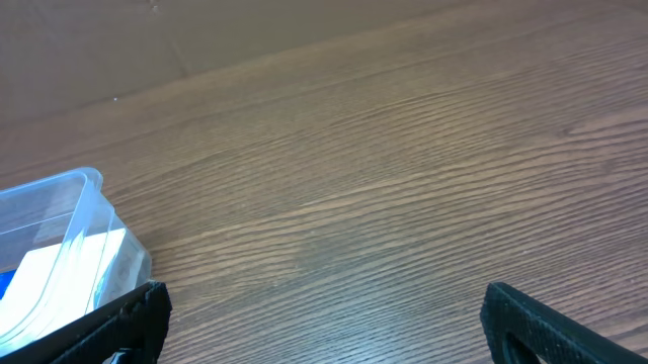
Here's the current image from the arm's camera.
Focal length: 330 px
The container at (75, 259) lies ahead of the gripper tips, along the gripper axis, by 4.9 inches.
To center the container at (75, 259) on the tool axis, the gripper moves 7.3 inches to the left and 3.3 inches down.
